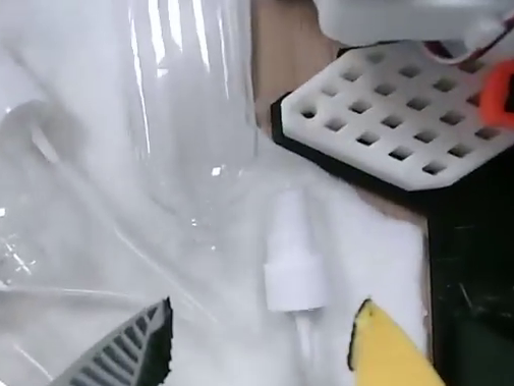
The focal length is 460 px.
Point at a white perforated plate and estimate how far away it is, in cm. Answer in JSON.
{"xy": [392, 112], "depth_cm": 13.7}
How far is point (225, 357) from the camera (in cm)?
17.0
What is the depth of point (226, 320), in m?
0.169
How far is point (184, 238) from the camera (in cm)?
17.0
